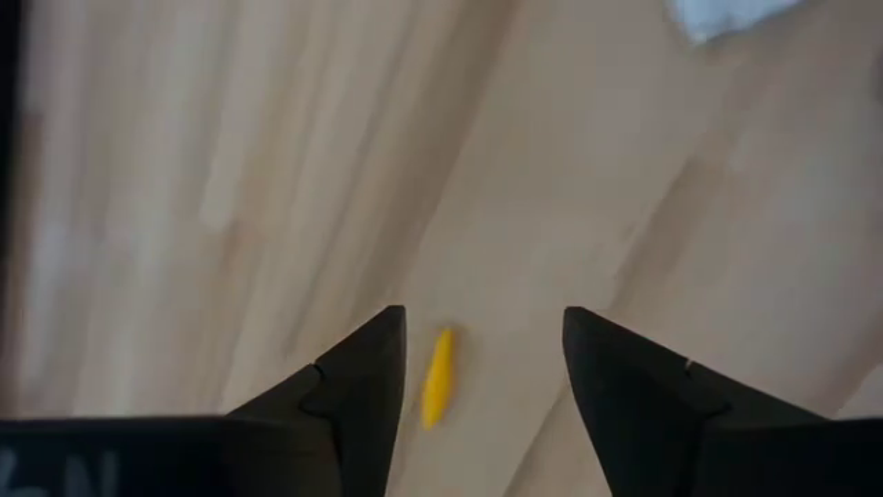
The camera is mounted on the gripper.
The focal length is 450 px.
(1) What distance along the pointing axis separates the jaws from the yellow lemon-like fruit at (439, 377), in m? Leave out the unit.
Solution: 0.133
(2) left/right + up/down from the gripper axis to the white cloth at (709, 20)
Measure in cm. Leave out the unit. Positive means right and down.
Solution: 11.3, -8.7
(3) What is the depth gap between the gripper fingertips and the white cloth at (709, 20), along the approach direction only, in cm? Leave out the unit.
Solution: 13.4
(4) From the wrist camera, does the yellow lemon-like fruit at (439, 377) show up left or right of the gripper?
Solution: left
